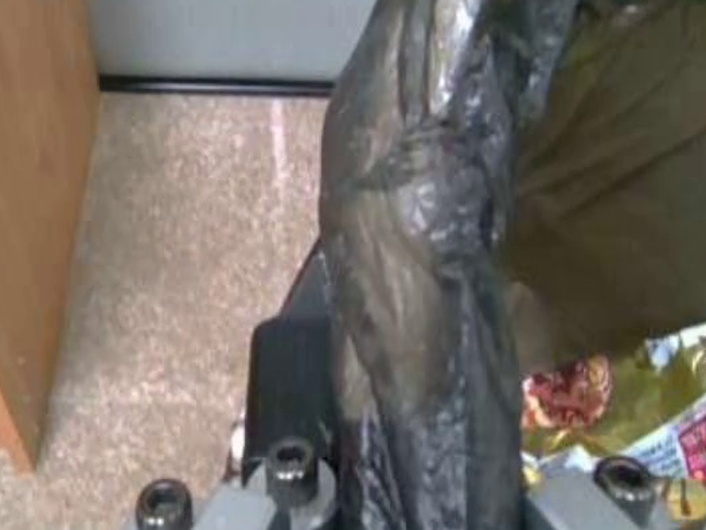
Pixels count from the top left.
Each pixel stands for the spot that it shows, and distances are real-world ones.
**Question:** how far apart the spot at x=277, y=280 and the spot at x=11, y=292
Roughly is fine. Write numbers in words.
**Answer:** Nine inches

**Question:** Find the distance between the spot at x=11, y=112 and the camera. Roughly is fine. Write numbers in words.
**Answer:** Eighteen inches

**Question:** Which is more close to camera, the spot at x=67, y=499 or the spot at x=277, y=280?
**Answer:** The spot at x=67, y=499

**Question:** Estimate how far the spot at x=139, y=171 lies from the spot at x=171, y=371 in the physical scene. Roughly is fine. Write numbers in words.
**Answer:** Seven inches

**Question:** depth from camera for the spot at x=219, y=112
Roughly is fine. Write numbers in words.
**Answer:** Twenty-seven inches

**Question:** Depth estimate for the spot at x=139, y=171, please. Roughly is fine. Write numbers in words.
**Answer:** Twenty-five inches

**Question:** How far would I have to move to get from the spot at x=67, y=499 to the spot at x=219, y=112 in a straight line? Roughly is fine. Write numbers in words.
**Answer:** Thirteen inches

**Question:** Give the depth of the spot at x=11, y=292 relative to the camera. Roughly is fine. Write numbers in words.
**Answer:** Eighteen inches

